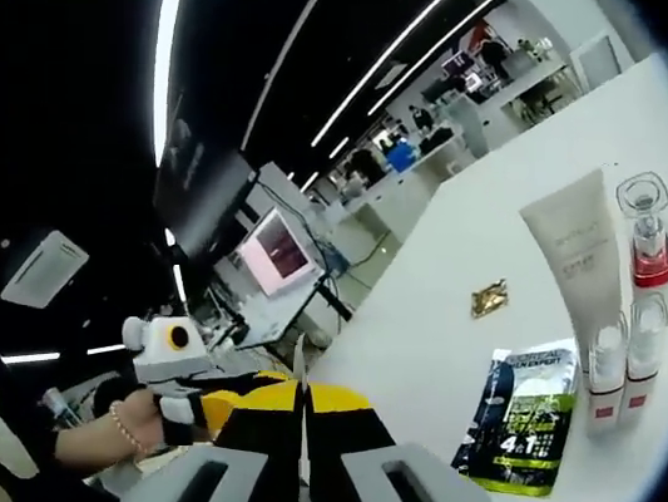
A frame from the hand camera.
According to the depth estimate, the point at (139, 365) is 190 millimeters from the camera.
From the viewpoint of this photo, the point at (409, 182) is 2601 millimeters away.
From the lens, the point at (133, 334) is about 206 millimeters away.
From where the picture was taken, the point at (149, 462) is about 397 millimeters away.
